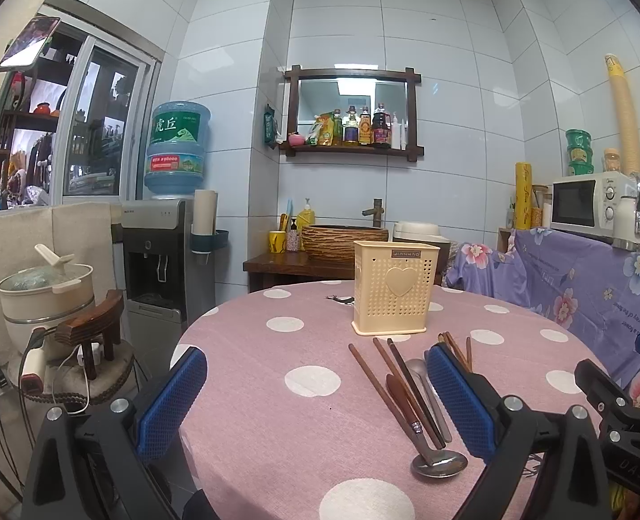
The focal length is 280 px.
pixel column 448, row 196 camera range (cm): 135.5
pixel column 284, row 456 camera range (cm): 18.8
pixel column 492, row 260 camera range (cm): 91.7
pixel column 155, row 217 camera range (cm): 86.0
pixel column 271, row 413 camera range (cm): 24.5
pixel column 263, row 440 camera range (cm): 20.6
